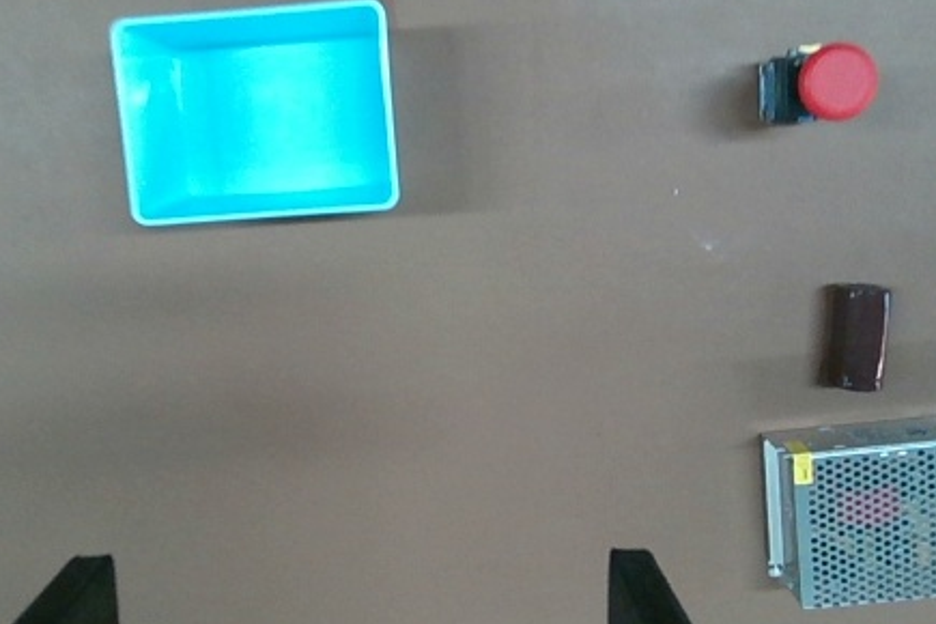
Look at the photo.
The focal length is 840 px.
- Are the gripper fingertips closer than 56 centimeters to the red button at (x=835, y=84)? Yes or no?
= yes
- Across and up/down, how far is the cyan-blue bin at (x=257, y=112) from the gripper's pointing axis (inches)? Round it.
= left: 4 / up: 5
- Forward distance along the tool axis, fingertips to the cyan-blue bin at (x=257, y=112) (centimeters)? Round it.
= 36
